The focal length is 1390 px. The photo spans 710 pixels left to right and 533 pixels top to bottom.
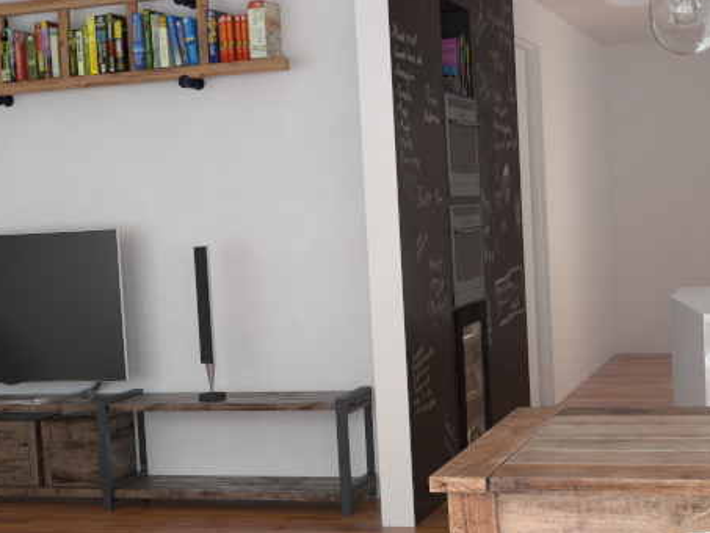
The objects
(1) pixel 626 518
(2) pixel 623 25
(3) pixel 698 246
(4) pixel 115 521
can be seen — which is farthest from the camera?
(3) pixel 698 246

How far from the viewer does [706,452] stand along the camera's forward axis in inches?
119

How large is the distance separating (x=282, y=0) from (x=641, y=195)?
5.73m

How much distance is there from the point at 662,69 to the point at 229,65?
589cm

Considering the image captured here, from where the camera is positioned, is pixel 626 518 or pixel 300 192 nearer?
pixel 626 518

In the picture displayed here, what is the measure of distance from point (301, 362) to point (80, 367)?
105 centimetres

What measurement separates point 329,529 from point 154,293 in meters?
1.54

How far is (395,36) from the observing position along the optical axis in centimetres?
560

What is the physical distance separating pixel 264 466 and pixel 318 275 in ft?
3.06

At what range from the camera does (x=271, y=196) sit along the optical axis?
6321 millimetres

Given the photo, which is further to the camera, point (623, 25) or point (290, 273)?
point (623, 25)

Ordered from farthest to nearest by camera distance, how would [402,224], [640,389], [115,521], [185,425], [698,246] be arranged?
[698,246] > [640,389] > [185,425] > [115,521] > [402,224]

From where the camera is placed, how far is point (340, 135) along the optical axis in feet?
20.3

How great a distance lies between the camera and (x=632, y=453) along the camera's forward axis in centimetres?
304

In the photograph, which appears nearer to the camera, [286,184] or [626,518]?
[626,518]

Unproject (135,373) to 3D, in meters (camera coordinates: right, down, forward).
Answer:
(-1.04, 0.51, 6.59)

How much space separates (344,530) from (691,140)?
21.3ft

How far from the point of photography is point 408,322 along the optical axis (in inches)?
221

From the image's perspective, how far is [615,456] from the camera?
301cm

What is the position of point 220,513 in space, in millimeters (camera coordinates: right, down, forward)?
(-593, 1086, 6074)

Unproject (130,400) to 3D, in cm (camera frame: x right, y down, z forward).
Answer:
(-102, 61, 632)

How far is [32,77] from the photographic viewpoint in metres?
6.51

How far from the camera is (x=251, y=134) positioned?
6.33 m
